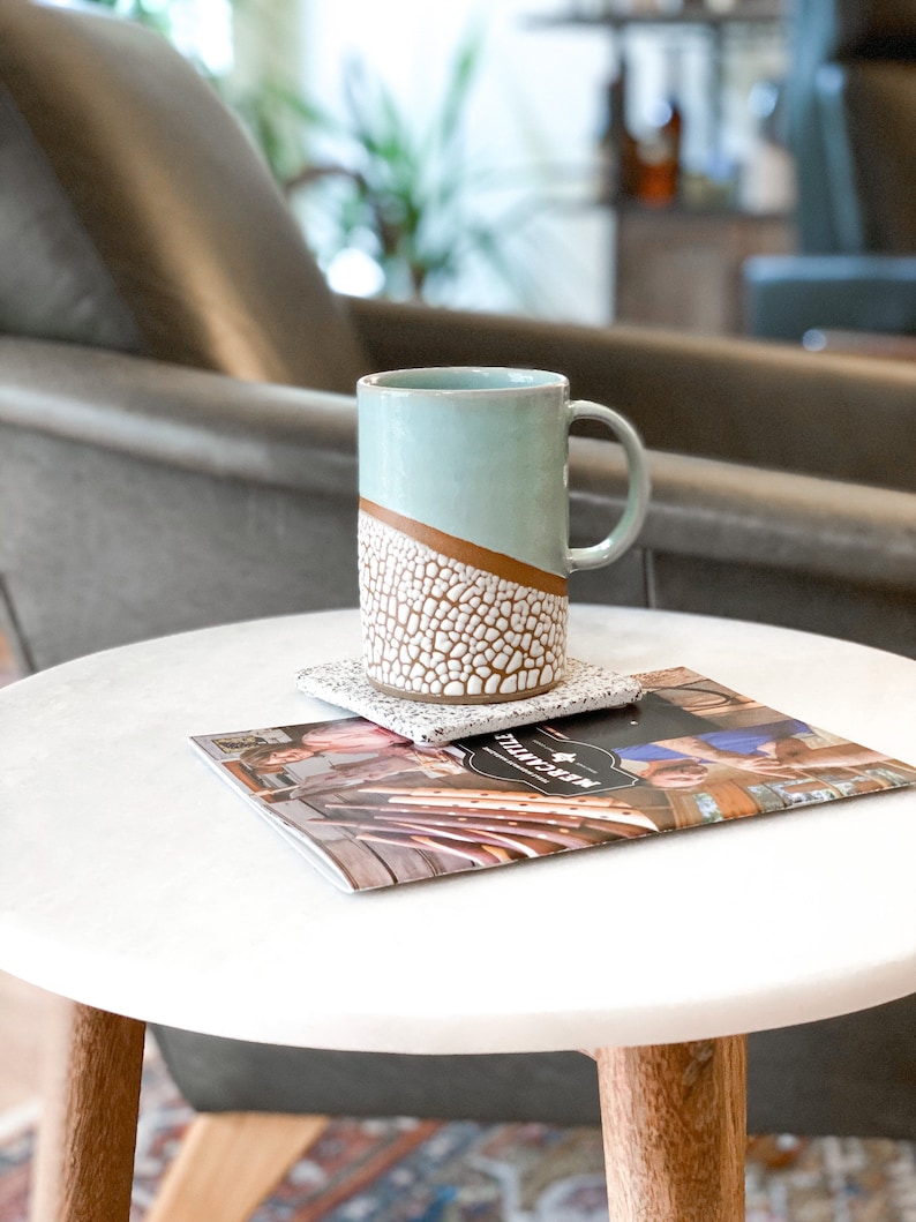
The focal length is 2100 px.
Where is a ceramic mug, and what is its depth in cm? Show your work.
Position in the image: (474, 529)
Opposite edges: (457, 702), (488, 369)
Apparent size = √((488 - 457)² + (702 - 369)²) = 334 px
Physical size ≈ 12.6 cm
Depth = focal length × physical size / apparent size = 2100 × 12.6 / 334 = 79.2 cm
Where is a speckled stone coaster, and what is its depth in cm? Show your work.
Position in the image: (464, 717)
Opposite edges: (300, 689), (638, 699)
Apparent size = √((638 - 300)² + (699 - 689)²) = 338 px
Physical size ≈ 12.7 cm
Depth = focal length × physical size / apparent size = 2100 × 12.7 / 338 = 78.9 cm
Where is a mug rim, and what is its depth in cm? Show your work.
Position in the image: (440, 370)
Opposite edges: (357, 382), (567, 380)
Apparent size = √((567 - 357)² + (382 - 380)²) = 210 px
Physical size ≈ 8.2 cm
Depth = focal length × physical size / apparent size = 2100 × 8.2 / 210 = 82.0 cm
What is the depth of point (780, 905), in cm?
65.9
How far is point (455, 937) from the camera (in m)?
0.644
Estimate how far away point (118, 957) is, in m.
0.638
